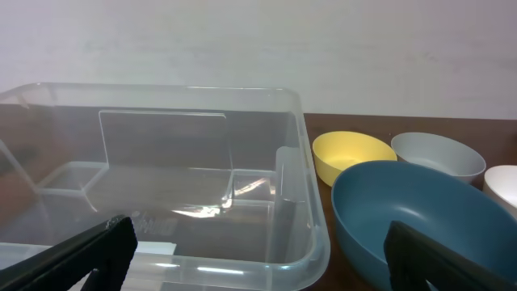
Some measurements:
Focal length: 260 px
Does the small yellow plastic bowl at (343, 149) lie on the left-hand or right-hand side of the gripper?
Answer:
right
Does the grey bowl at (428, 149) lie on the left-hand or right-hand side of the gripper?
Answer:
right
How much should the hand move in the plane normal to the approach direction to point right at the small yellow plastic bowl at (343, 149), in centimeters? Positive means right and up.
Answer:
[15, -12]
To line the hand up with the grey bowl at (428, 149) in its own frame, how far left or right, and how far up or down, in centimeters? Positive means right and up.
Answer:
[29, -12]
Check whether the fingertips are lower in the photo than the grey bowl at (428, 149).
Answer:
Yes
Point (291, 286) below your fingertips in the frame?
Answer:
Yes
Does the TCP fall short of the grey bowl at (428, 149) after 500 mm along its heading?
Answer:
No
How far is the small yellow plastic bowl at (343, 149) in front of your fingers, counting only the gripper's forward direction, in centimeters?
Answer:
34
